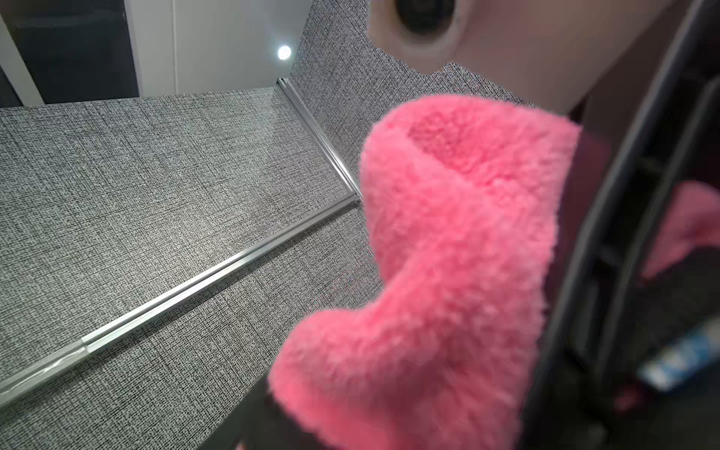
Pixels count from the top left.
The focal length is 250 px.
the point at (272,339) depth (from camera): 59 cm
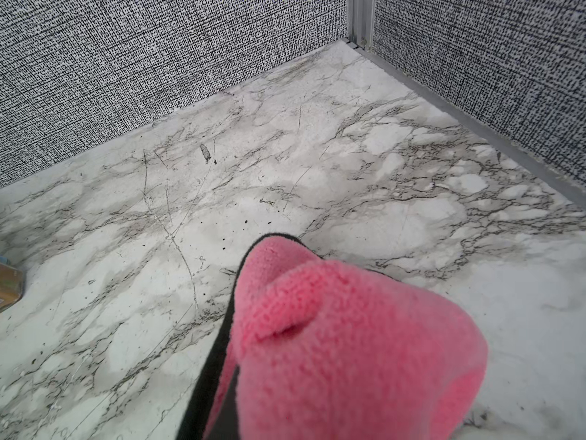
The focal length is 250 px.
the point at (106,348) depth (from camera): 22 cm
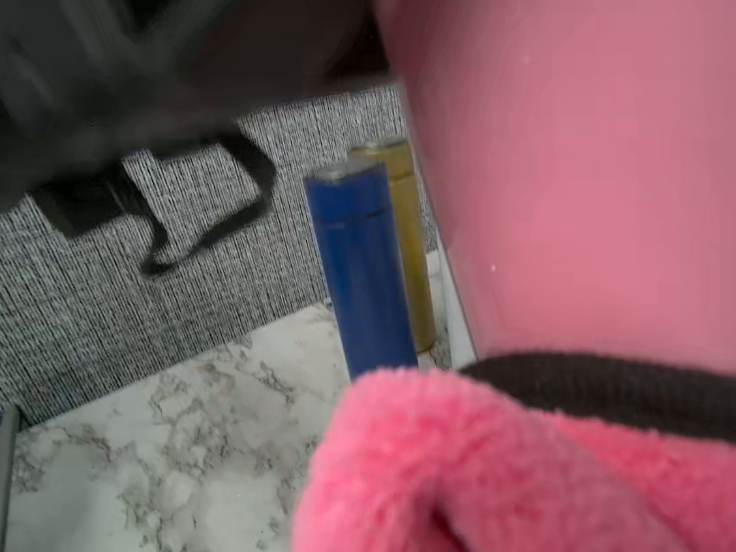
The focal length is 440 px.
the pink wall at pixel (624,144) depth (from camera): 5 cm
